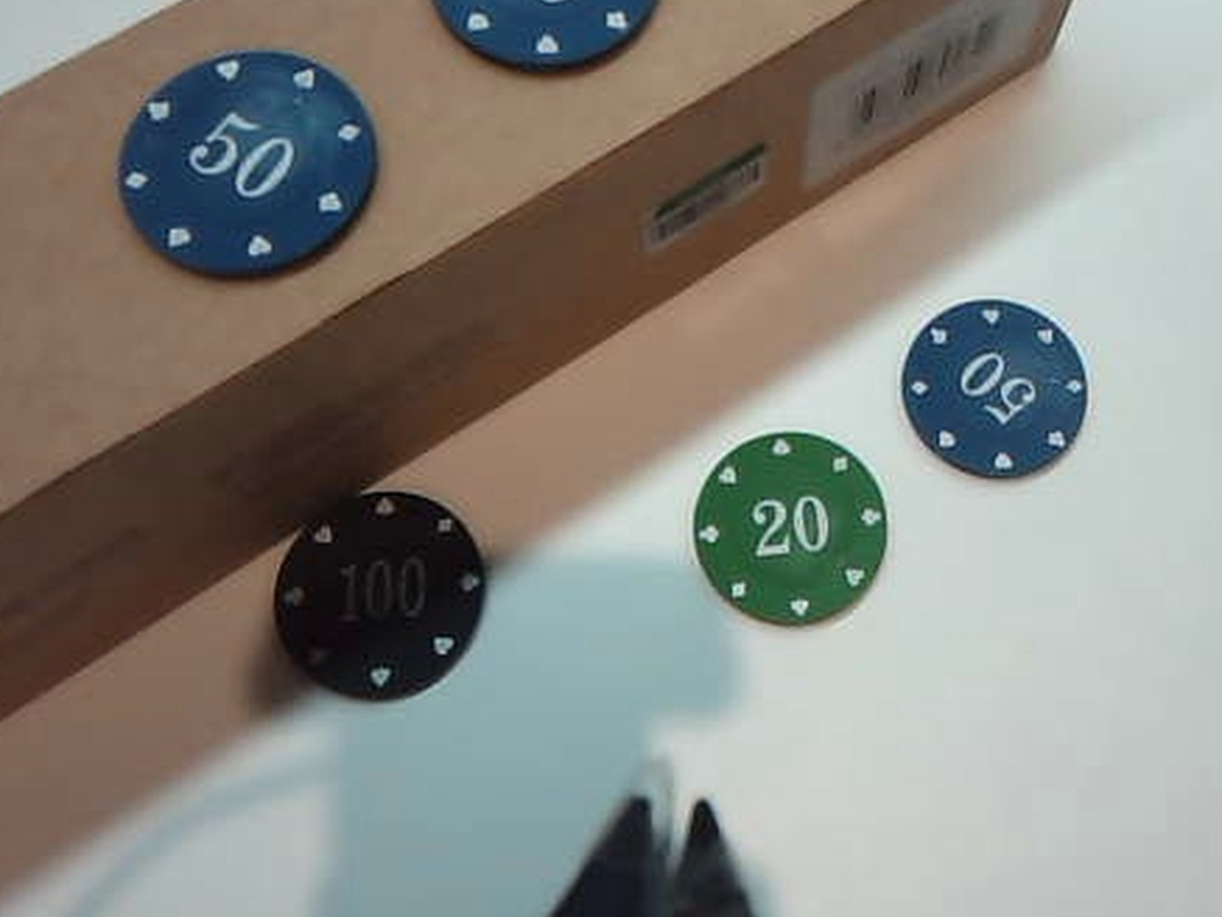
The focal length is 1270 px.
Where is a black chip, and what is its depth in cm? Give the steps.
Pixel: (381, 580)
Edges: (297, 538), (462, 648)
Apparent size = √((462 − 297)² + (648 − 538)²) = 198 px
Actual size ≈ 3.9 cm
Depth = focal length × actual size / apparent size = 1270 × 3.9 / 198 = 25.0 cm
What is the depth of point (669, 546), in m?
0.25
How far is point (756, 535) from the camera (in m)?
0.25
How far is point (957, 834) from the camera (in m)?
0.24
